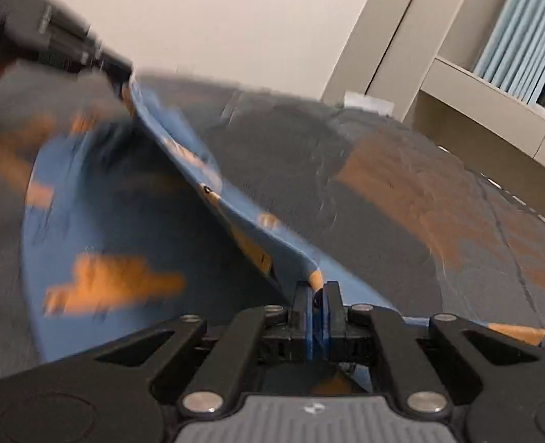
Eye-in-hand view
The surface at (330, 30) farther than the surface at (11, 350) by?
172.2 centimetres, approximately.
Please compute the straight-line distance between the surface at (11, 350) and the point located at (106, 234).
~12.1 centimetres
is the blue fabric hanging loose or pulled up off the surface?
It's partly lifted, with its upper edge stretched up toward the top left.
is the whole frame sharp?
No, the left side is noticeably blurry.
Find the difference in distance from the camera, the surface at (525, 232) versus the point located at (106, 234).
53.2 centimetres.
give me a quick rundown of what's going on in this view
A black gripper in the foreground is pinching the edge of a piece of blue fabric with orange patches, and another dark gripper-like device at the top left is at the raised end of it. Underneath is a dark grey surface with brownish patches and visible seam lines. Pale panels and some light bluish vertical folds are in the background.
